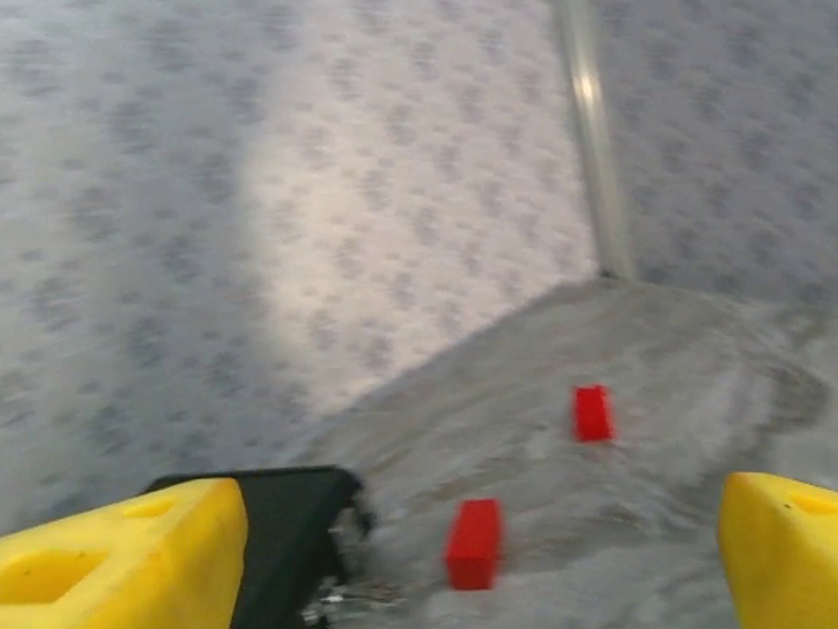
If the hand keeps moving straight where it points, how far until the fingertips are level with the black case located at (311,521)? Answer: around 252 millimetres
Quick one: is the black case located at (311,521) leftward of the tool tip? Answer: yes
